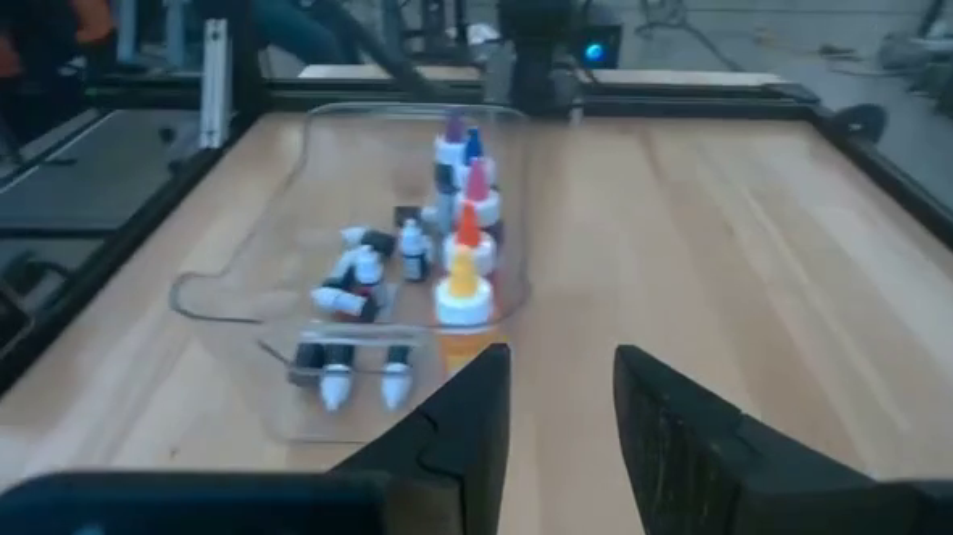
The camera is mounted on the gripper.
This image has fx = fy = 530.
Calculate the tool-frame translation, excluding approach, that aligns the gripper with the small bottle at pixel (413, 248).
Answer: To center the small bottle at pixel (413, 248) on the tool axis, the gripper moves 90 mm to the left and 57 mm down.
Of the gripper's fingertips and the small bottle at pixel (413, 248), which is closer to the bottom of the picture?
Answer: The gripper's fingertips are closer to the bottom edge than the small bottle at pixel (413, 248).
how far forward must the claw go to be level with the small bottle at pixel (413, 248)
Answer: The approach depth from the fingertips to the small bottle at pixel (413, 248) is about 290 mm.
